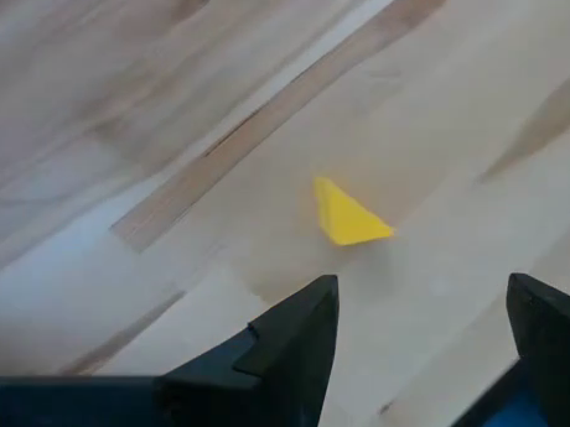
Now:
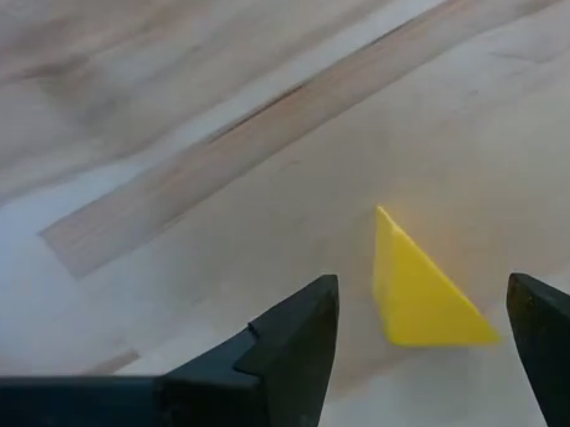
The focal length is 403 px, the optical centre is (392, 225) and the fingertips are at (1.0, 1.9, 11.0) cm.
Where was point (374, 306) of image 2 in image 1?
[322, 232]
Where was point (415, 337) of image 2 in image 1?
[350, 241]
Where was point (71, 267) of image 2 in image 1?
[132, 246]
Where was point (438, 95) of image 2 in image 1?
[339, 105]
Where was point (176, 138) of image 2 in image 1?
[184, 156]
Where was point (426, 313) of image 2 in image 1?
[354, 227]
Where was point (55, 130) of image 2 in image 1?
[109, 163]
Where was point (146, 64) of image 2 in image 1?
[159, 115]
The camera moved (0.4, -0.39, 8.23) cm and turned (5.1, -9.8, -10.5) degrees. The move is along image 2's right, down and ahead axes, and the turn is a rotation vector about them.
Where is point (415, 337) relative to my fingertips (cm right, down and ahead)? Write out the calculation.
In image 1: (350, 241)
Lens distortion: small
With the camera's turn undone = (350, 241) rotated by (-5.1, 9.8, 10.5) degrees = (413, 275)
Shift in y = 275 − 337 = -62 px
Pixels from centre = 275 − 225 = 50 px
Depth = (focal length × move down − pixels from centre × move ahead) / shift = (403 × (-0.39) − 50 × 8.23) / (-62) = (-157.17 − 411.5) / (-62) = -568.67 / (-62) = 9.2 cm
Right of the camera = (x − centre x) × depth / focal length = (415 − 392) × 9.2 / 403 = 0.5 cm
Down from the camera = (y − centre y) × depth / focal length = (337 − 225) × 9.2 / 403 = 2.6 cm
From the fingertips = (right, down, depth) − fingertips = (0.5, 2.6, 9.2) − (1.0, 1.9, 11.0) = (-0.5, 0.7, -1.8) cm
Would the fingertips close on that exact spot? yes
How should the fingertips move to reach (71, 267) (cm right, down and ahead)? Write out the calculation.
In image 1: (132, 246)
Lens distortion: small
With the camera's turn undone = (132, 246) rotated by (-5.1, 9.8, 10.5) degrees = (217, 241)
Shift in x = 217 − 71 = 146 px
Pixels from centre = 217 − 392 = -175 px
Depth = (focal length × move right − pixels from centre × move ahead) / shift = (403 × 0.4 − (-175) × 8.23) / 146 = (161.2 − (-1440.25)) / 146 = 1601.45 / 146 = 11.0 cm
Right of the camera = (x − centre x) × depth / focal length = (71 − 392) × 11.0 / 403 = -8.8 cm
Down from the camera = (y − centre y) × depth / focal length = (267 − 225) × 11.0 / 403 = 1.1 cm
From the fingertips = (right, down, depth) − fingertips = (-8.8, 1.1, 11.0) − (1.0, 1.9, 11.0) = (-9.8, -0.8, 0.0) cm
Would the fingertips close on that exact spot? no
